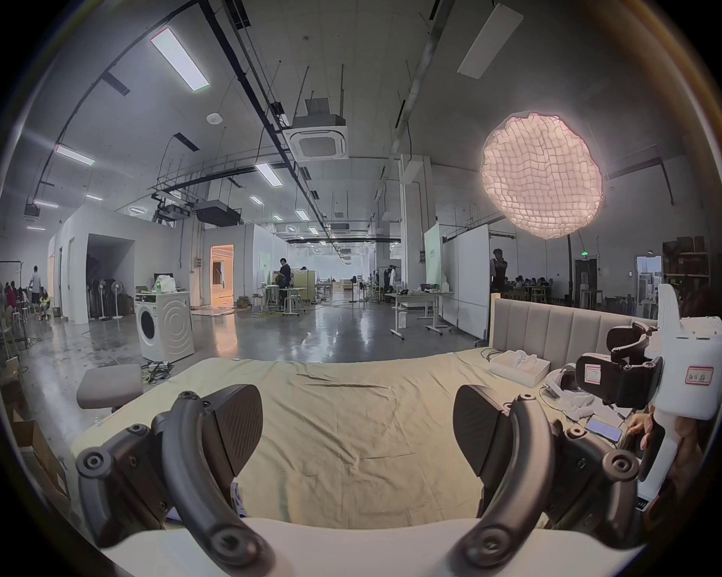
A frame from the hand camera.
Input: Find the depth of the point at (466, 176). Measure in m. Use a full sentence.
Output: The point at (466, 176) lies at roughly 6.539 meters from the camera.
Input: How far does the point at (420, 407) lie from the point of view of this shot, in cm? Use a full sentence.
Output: In this image, the depth of the point at (420, 407) is roughly 72.2 centimeters.
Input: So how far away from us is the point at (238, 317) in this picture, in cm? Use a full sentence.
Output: From the lens, the point at (238, 317) is about 507.4 centimeters away.
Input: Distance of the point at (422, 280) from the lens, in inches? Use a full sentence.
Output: The camera sees the point at (422, 280) at a depth of 247.1 inches.
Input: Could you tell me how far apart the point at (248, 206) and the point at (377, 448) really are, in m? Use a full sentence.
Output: Taking depth into account, the point at (248, 206) and the point at (377, 448) are 8.312 meters apart.
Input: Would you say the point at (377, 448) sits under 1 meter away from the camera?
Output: yes
